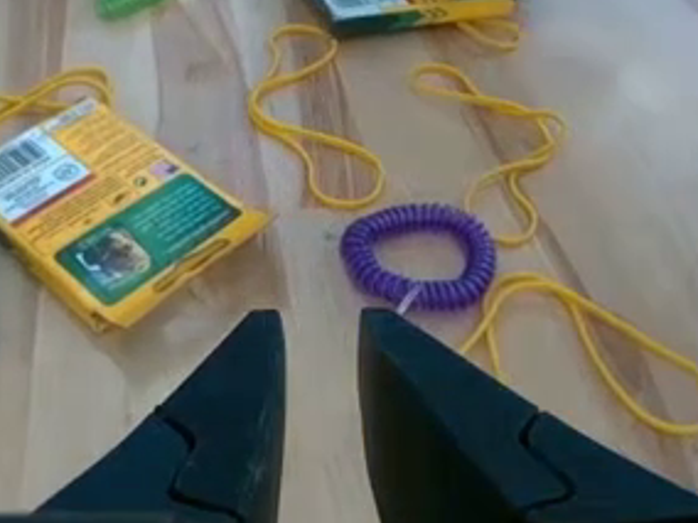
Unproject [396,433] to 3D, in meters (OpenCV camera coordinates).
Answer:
(0.005, 0.019, 0.090)

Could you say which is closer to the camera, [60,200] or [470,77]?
[60,200]

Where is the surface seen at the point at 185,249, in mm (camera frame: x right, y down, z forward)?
(-58, -4, 280)

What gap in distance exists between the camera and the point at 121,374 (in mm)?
254

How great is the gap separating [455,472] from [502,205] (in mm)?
255

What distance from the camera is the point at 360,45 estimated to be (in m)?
0.394

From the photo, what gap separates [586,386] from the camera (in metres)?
0.267

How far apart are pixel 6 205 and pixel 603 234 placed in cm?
22.5

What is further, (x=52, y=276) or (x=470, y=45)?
(x=470, y=45)

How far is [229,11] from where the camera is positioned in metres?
0.410

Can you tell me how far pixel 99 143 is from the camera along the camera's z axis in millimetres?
313

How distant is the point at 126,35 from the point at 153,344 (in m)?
0.197

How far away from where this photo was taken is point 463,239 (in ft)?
0.992

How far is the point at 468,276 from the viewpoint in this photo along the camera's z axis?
286 millimetres

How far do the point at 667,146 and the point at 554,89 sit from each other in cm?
5.6

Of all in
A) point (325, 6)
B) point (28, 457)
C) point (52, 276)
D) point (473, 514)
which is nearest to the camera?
point (473, 514)

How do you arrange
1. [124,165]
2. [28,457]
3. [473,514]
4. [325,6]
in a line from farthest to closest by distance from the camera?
[325,6] → [124,165] → [28,457] → [473,514]

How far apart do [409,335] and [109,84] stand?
30.1 cm

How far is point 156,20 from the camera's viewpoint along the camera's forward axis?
40.1 cm

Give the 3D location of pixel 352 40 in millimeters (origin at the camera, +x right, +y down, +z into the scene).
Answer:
(1, -111, 397)

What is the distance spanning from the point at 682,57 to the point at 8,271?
32.6 centimetres

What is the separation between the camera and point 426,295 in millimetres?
278

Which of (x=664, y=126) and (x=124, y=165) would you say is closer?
(x=124, y=165)
